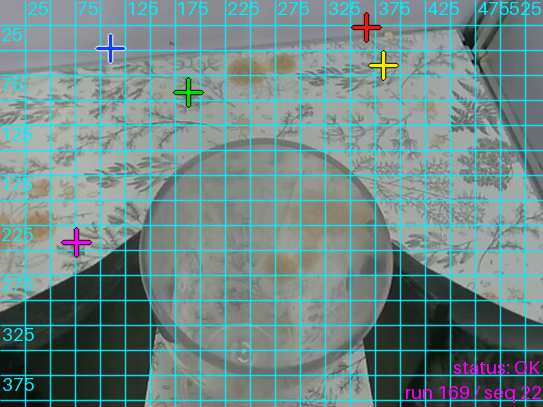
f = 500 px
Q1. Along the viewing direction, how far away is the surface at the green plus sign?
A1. 50.6 centimeters

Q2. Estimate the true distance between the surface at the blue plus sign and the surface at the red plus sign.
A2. 28.7 centimeters

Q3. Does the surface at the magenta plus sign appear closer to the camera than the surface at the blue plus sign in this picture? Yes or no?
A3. yes

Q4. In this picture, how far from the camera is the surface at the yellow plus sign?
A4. 53.9 centimeters

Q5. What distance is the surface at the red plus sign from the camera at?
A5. 55.9 centimeters

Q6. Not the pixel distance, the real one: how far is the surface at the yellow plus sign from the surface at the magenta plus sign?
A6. 36.4 centimeters

